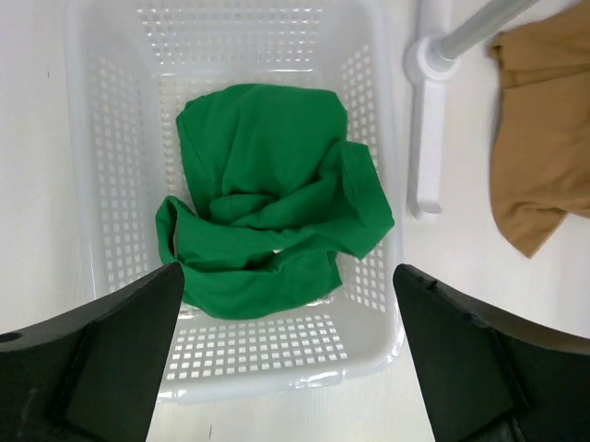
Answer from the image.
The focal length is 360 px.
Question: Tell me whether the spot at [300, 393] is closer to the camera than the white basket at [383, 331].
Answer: No.

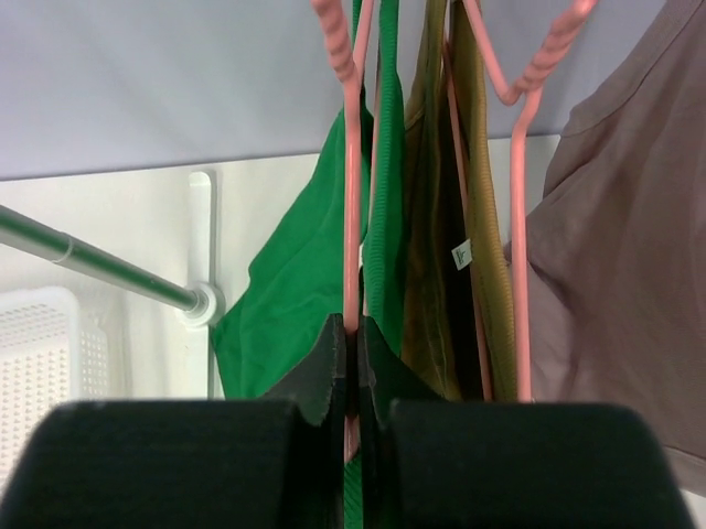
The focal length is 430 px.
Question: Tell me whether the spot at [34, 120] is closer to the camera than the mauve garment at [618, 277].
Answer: No.

